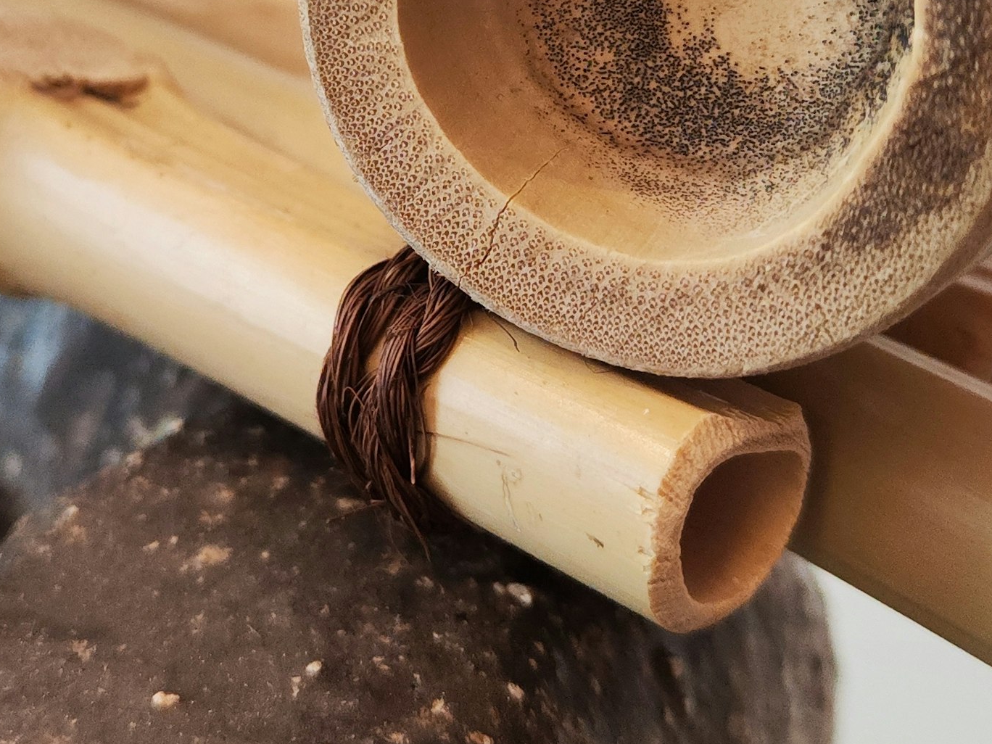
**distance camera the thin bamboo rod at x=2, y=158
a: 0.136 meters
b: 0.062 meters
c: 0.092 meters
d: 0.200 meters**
d: 0.200 meters

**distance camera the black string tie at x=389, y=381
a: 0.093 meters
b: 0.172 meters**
b: 0.172 meters

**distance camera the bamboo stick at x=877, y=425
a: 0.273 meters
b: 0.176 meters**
b: 0.176 meters

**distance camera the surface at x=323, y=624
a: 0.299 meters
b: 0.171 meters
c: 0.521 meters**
b: 0.171 meters

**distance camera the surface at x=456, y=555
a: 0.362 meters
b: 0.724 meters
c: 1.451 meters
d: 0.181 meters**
d: 0.181 meters

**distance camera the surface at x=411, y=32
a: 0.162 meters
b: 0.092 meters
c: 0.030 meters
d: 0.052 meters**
a: 0.162 meters

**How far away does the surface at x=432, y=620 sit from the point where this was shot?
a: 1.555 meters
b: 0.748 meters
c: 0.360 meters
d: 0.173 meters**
d: 0.173 meters

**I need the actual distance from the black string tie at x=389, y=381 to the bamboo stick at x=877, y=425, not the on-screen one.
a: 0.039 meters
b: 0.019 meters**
a: 0.039 meters

